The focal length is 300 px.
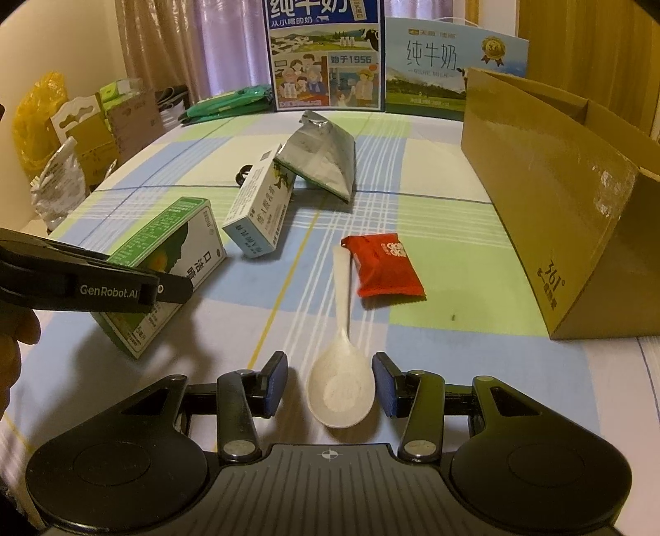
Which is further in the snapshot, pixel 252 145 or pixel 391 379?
pixel 252 145

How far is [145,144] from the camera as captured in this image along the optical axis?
1.085 meters

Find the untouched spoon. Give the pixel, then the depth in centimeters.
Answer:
(340,384), 13.6 centimeters

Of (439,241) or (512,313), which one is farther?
(439,241)

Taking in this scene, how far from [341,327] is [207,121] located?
0.609 m

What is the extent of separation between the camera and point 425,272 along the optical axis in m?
0.226

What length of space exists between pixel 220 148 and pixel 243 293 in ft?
1.107

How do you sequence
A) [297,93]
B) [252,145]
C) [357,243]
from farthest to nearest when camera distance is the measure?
[297,93]
[252,145]
[357,243]

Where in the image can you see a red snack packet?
[386, 263]

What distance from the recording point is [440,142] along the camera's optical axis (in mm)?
415

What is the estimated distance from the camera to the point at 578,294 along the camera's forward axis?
0.140m

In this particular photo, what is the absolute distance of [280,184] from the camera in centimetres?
27.2

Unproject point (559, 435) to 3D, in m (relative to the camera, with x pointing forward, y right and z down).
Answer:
(0.051, 0.054, 0.035)

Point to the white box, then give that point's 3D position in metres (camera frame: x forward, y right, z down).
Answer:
(260, 214), at (0.232, -0.053, -0.055)

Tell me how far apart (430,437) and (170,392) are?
0.070 meters

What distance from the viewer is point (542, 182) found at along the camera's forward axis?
0.584 feet

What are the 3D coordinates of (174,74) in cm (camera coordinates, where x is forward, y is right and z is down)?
(131.3, -89.0, -121.2)

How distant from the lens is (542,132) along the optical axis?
16.5cm

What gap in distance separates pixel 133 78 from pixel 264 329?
61.85 inches

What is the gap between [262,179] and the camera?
9.66 inches
